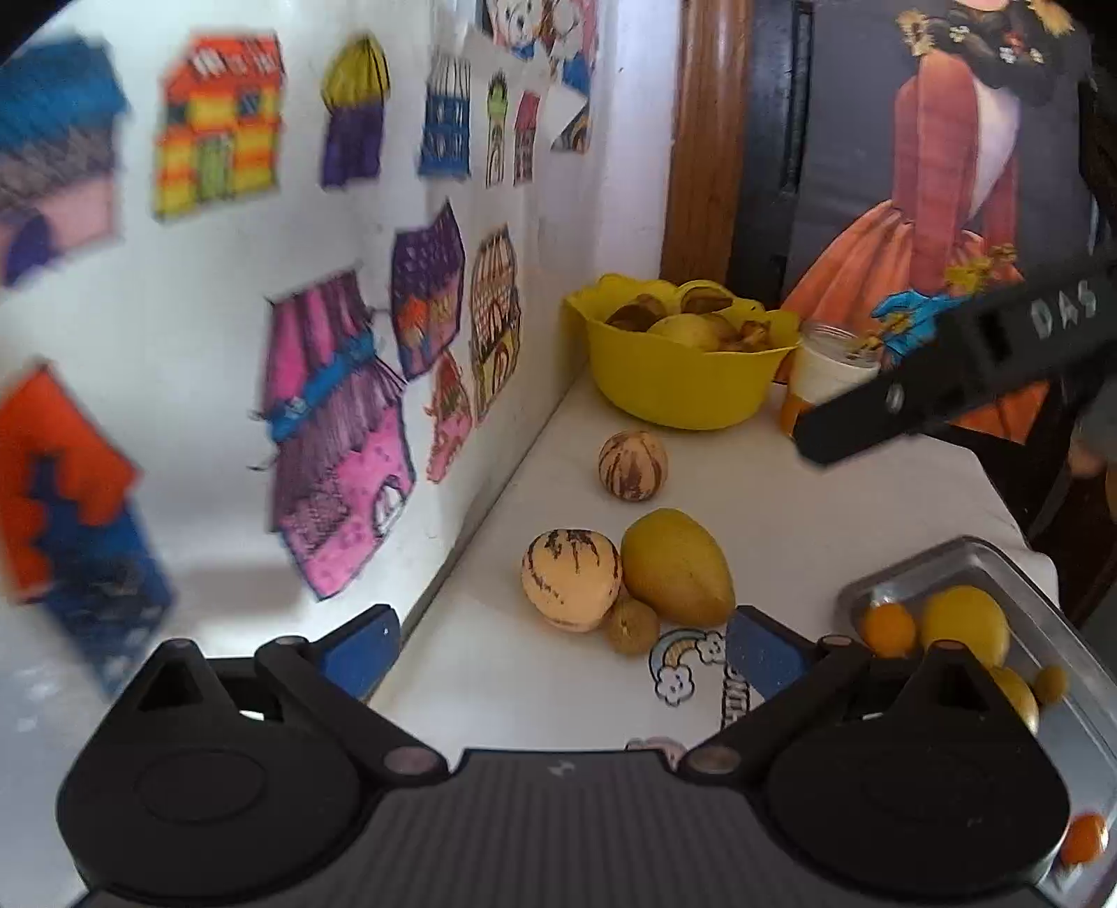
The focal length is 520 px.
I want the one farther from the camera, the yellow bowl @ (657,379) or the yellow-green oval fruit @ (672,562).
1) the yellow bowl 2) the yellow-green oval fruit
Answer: 1
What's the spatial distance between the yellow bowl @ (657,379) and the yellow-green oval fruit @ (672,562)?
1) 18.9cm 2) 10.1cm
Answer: 1
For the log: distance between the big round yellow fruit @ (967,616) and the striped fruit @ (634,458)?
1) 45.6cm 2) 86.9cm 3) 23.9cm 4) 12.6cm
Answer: 3
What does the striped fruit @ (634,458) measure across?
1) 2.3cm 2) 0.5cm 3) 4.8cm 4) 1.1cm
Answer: 3
